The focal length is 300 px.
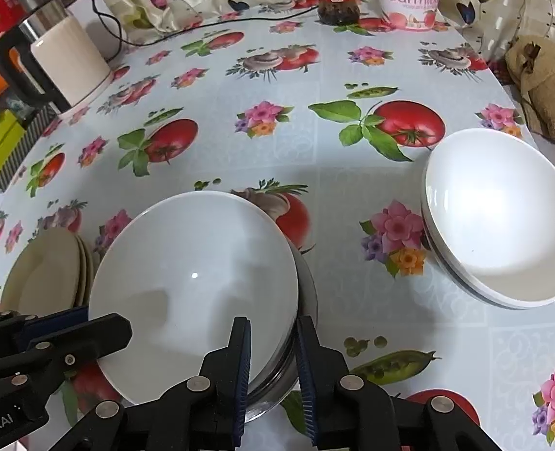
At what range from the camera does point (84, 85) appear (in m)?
0.43

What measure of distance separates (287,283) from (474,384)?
0.439 ft

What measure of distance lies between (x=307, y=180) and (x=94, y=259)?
0.21 metres

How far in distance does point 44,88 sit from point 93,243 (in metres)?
0.38

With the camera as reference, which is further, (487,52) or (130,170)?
(487,52)

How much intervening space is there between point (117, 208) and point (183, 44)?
38.3 cm

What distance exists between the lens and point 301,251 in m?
0.20

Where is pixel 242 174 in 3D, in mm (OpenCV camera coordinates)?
(-30, -44, 251)

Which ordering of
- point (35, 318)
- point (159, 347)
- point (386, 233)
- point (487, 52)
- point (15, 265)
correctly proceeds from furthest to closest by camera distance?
point (487, 52) → point (15, 265) → point (386, 233) → point (159, 347) → point (35, 318)

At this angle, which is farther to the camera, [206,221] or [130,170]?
[130,170]

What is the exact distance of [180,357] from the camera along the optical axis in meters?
0.16

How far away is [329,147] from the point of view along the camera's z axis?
24.6 cm

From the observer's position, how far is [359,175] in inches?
8.85

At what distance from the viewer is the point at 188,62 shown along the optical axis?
1.343 feet

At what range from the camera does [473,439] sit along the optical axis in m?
0.05

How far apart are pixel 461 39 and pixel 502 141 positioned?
29.5cm

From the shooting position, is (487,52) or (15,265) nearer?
(15,265)

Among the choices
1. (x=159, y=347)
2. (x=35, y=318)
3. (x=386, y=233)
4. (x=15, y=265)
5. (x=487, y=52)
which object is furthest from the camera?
(x=487, y=52)

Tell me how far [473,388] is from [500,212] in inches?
4.52

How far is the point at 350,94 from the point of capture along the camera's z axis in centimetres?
27.9

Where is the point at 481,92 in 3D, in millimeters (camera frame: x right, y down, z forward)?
(224, -151, 249)

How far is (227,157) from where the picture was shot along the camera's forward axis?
267 mm

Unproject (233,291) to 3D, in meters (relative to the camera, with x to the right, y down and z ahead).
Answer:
(-0.026, 0.039, 0.172)
